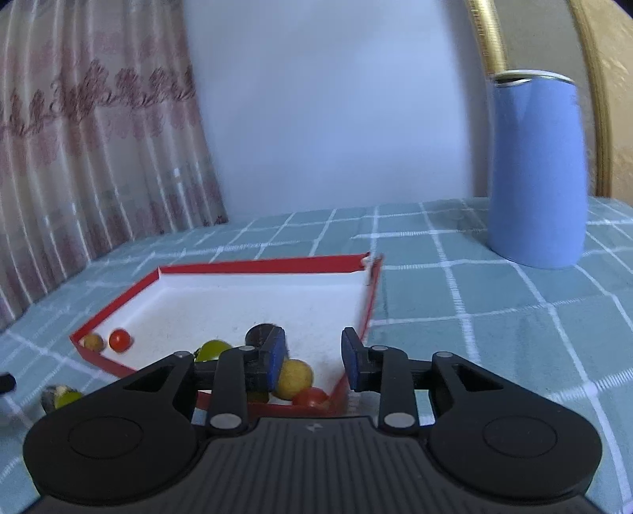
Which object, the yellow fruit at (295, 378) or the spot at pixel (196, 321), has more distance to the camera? the spot at pixel (196, 321)
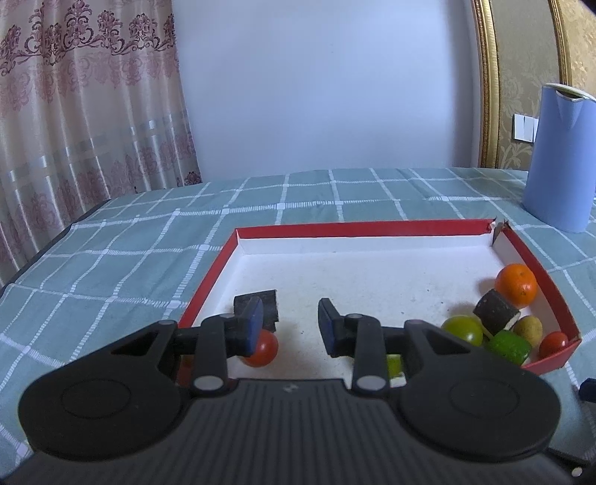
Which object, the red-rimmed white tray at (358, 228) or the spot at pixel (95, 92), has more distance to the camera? the spot at pixel (95, 92)
